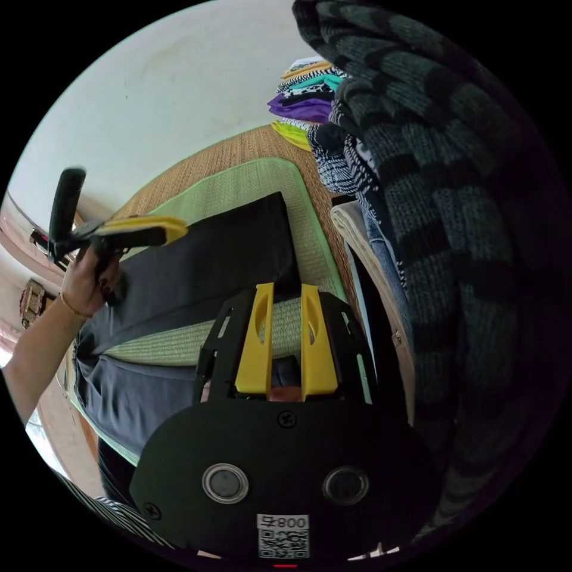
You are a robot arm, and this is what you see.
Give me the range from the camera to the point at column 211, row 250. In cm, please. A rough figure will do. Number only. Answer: 26
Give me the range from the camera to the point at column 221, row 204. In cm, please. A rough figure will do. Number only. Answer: 31
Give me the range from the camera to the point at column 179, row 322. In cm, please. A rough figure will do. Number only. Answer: 24
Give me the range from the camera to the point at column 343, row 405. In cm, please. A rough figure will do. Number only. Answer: 5
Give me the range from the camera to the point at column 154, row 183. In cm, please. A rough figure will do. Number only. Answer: 47
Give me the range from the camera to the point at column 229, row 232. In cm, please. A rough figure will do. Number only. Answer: 26
